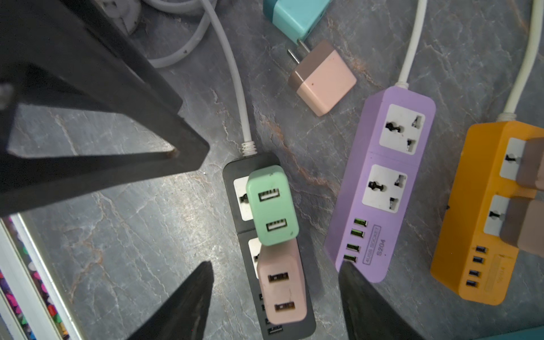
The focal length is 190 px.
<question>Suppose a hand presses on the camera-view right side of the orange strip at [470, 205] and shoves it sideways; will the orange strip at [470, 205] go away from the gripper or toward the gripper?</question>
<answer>Toward the gripper.</answer>
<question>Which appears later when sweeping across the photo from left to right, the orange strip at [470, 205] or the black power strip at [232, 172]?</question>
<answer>The orange strip.</answer>
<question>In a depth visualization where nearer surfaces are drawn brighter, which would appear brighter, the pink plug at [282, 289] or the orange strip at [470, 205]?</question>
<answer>The pink plug.</answer>
